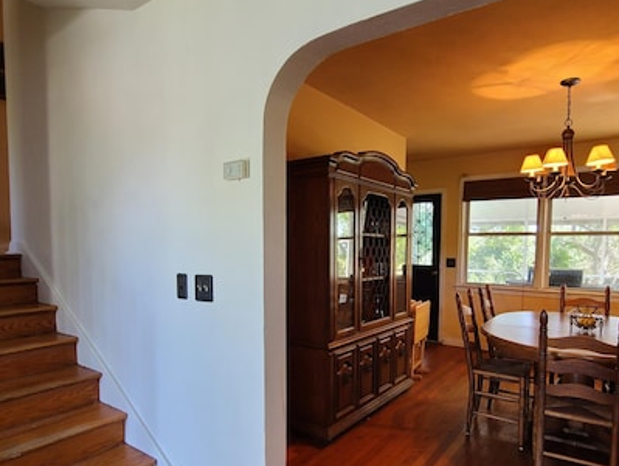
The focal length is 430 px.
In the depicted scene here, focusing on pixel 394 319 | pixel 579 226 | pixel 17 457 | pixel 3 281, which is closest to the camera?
pixel 17 457

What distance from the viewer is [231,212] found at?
1896 mm

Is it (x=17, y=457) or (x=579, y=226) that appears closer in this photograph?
(x=17, y=457)

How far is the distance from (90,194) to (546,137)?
14.8 feet

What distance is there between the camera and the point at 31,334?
277 cm

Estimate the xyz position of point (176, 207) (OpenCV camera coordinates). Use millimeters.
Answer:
(-636, -113, 2129)

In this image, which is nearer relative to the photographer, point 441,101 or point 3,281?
point 3,281

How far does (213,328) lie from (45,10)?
2369 mm

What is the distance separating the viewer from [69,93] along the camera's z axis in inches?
109

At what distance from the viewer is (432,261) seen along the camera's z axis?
591 centimetres

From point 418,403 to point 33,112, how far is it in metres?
3.59

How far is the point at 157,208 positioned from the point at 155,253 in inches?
9.0

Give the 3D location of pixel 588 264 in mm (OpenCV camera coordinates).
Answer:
(3185, 375, 4828)

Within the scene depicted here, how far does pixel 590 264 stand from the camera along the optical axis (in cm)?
482

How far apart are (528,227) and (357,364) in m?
3.33

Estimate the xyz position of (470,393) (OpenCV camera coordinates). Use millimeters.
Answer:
(1126, 1122, 2889)

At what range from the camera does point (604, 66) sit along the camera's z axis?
2.88 m

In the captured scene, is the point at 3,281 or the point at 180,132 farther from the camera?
the point at 3,281

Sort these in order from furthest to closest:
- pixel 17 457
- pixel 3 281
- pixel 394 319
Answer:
pixel 394 319 → pixel 3 281 → pixel 17 457

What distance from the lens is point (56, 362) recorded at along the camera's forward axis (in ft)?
8.59

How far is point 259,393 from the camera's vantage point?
5.90 ft

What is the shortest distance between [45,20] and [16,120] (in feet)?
2.56

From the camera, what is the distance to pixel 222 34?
1.96 meters
